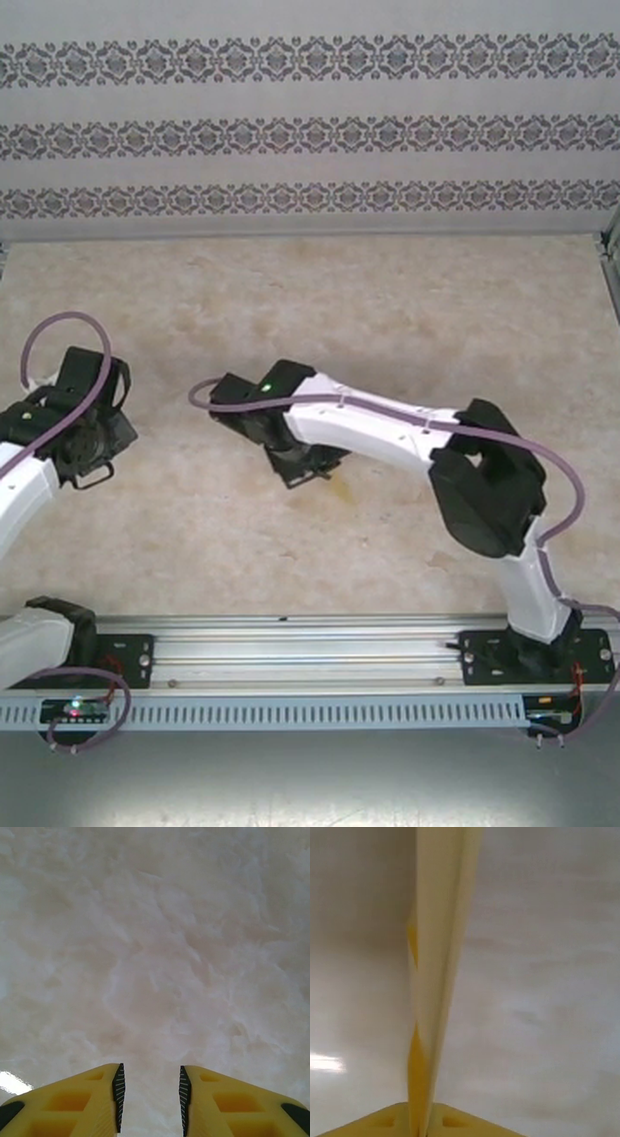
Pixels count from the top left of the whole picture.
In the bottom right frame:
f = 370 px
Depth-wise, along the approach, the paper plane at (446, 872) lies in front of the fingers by 8.5cm.
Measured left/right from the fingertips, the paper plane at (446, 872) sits 1.1cm right.
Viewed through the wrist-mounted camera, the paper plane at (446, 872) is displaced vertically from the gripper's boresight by 4.6cm up.
